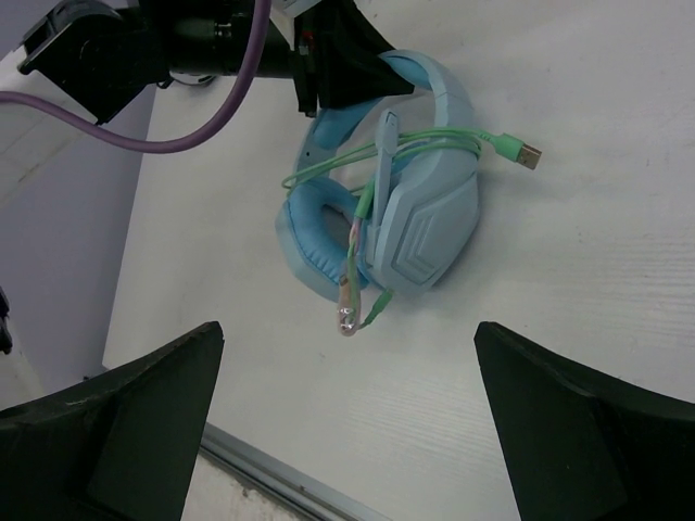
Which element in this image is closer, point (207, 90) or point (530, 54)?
point (530, 54)

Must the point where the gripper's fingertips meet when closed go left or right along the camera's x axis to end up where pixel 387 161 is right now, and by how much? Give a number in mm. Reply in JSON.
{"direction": "right", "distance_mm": 25}

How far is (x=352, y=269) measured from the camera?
0.30 metres

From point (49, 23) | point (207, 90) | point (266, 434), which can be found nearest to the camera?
point (49, 23)

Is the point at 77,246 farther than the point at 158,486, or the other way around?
the point at 77,246

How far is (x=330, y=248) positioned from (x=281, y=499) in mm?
276

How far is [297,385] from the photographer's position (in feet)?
1.45

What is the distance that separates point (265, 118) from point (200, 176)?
16.2 centimetres

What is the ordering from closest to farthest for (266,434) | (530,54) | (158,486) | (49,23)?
1. (158,486)
2. (49,23)
3. (530,54)
4. (266,434)

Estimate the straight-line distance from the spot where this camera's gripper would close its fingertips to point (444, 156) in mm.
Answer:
176

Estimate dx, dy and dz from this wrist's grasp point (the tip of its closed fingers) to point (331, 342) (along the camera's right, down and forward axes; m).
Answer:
(-0.019, 0.054, 0.272)

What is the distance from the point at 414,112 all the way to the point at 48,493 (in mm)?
396

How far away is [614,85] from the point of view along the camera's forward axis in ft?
0.95

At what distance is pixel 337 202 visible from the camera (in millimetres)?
361

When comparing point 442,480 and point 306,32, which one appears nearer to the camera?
point 306,32

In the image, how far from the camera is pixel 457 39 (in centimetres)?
38.5

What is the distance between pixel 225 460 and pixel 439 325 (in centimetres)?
32.1

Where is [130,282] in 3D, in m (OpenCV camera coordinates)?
(-0.399, 0.034, 0.762)

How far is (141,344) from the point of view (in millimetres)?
692

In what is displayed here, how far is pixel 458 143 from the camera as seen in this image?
0.933 ft

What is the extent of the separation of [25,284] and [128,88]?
618mm

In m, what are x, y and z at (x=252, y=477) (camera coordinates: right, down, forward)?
(-0.109, 0.233, 0.462)

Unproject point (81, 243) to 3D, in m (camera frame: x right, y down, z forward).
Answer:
(-0.509, -0.037, 0.796)

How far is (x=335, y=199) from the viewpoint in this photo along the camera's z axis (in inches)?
14.21

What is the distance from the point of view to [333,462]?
0.39 m

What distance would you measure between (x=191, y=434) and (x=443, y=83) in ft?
0.91

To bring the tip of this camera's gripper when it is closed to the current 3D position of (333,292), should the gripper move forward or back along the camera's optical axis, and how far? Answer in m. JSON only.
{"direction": "forward", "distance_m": 0.191}
